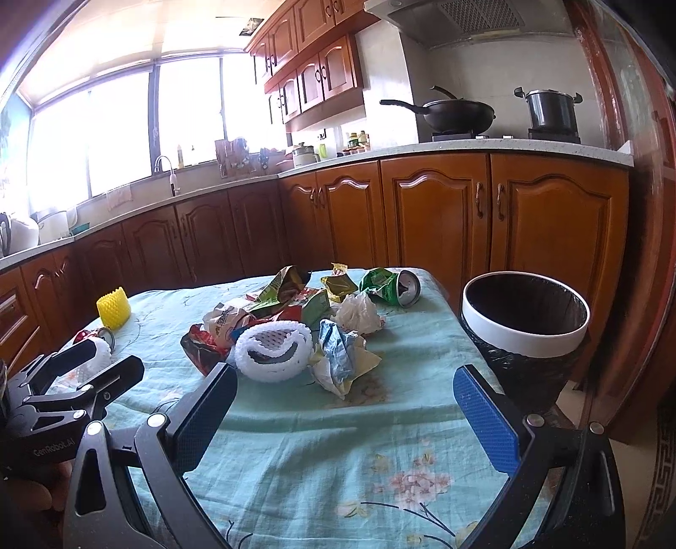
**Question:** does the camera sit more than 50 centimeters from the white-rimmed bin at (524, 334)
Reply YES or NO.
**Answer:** NO

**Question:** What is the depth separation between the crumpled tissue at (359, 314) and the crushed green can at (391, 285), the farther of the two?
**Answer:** The crushed green can at (391, 285) sits 5.5 centimeters further back.

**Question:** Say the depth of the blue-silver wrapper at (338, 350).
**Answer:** Its depth is about 22.9 centimeters.

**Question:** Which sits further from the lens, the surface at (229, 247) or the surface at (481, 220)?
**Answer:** The farther one is the surface at (229, 247).

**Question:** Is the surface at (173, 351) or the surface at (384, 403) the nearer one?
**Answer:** It looks like the surface at (384, 403) is nearer.

